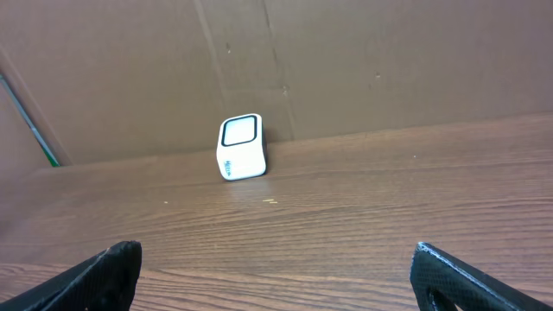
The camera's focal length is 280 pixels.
How far is point (387, 62) from me, looking through this camera?
(1) 90.1 cm
(2) 53.6 cm
Answer:
2
How far is the cardboard wall at (346, 60) from me, looking through this camera?
(1) 35.7 cm
(2) 55.4 cm
Answer:
2
How far is point (539, 131) from me, looking through this camera?
(1) 72.5 cm
(2) 115.1 cm
(3) 45.6 cm
(4) 28.7 cm
Answer:
3
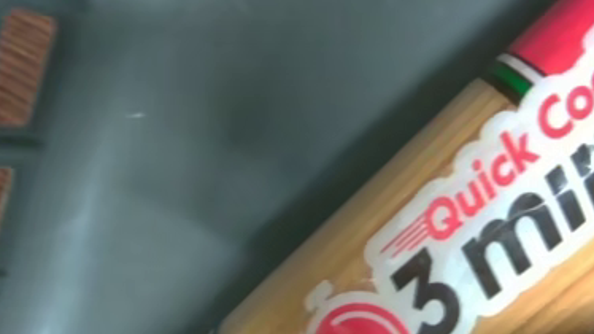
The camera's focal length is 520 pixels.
How far is point (520, 5) from me, looking through this camera?
(1) 11.0 cm
(2) 23.2 cm
Answer:
1
How far is point (56, 3) from me, looking through this camera?
(1) 7.9 cm
(2) 17.0 cm
(3) 11.6 cm
Answer:
3
How far is point (396, 89) from me, looking through this camera?
(1) 42.9 cm
(2) 11.8 cm
(3) 22.5 cm
(4) 81.8 cm
Answer:
2
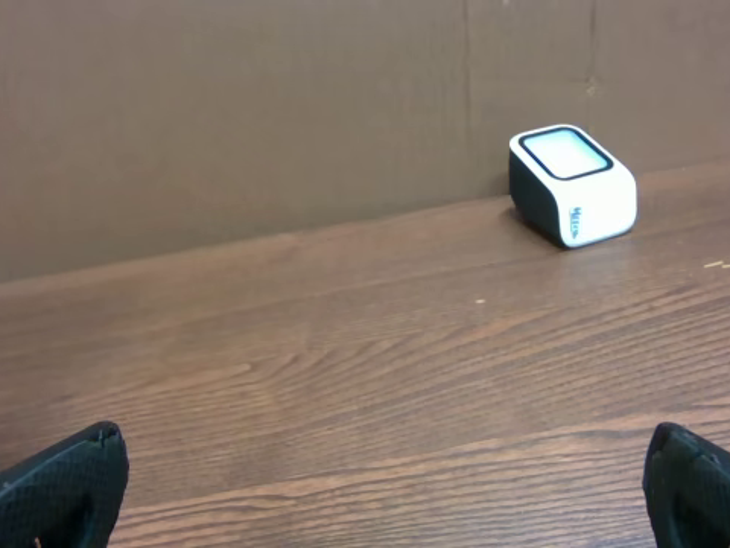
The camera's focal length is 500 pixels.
How far is the brown cardboard wall at (269, 107) from me, looking through this camera?
(1) 35.2 cm
(2) 95.1 cm
(3) 21.4 cm
(4) 57.9 cm
Answer:
4
How far is point (323, 72) from me, looking through this camera?
(1) 28.0 cm
(2) 112.2 cm
(3) 56.0 cm
(4) 14.0 cm
Answer:
3
How far is point (5, 516) from me, looking through this camera?
(1) 6.8 cm
(2) 2.8 cm
(3) 1.8 cm
(4) 4.3 cm
Answer:
1
